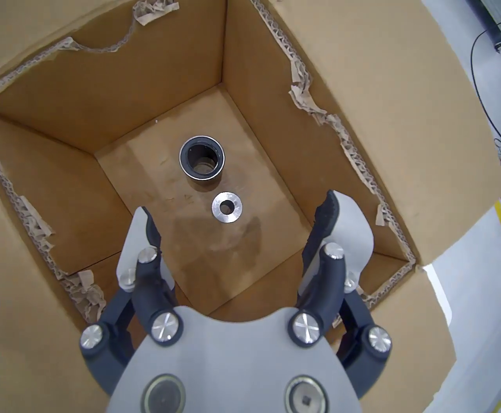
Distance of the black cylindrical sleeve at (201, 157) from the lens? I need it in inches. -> 9.4 in
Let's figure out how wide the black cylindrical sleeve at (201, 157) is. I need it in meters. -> 0.050 m
